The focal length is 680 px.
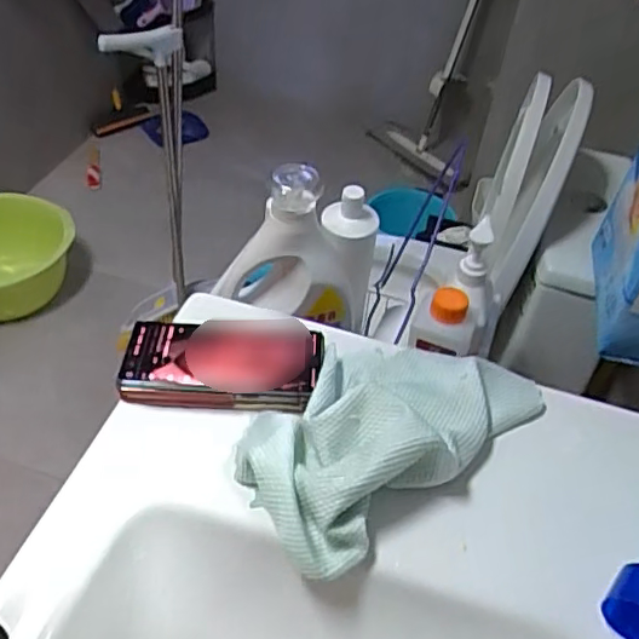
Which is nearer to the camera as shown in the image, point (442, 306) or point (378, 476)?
point (378, 476)

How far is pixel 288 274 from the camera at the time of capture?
79.9cm

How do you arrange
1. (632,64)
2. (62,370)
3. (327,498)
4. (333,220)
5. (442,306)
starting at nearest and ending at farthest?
(327,498) → (442,306) → (333,220) → (632,64) → (62,370)

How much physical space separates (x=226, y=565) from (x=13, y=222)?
1.438 m

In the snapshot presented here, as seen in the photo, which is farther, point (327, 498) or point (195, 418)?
point (195, 418)

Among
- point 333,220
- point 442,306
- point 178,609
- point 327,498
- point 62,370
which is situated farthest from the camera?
point 62,370

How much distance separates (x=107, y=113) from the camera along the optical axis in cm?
240.3

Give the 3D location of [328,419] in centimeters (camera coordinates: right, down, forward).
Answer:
(0.6, 7.1, 47.9)

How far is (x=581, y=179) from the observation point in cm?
107.3

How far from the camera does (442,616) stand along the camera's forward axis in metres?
0.462

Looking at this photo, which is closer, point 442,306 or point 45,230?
point 442,306

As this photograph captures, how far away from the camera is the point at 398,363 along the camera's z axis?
0.570 metres

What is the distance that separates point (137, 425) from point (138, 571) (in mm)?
108

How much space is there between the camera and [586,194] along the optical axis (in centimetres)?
107.8

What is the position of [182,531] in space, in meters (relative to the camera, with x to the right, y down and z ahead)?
(-0.097, 0.149, 0.476)

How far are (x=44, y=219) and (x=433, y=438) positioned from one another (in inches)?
58.20

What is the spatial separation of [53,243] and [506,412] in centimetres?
141.3

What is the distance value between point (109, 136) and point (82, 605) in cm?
208.4

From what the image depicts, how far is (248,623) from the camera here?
490mm

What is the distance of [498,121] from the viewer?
1.466 m

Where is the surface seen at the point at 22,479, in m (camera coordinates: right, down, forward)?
(-0.644, 0.348, 1.466)

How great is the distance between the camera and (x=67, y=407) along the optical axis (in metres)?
1.570

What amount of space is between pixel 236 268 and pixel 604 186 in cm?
62.4
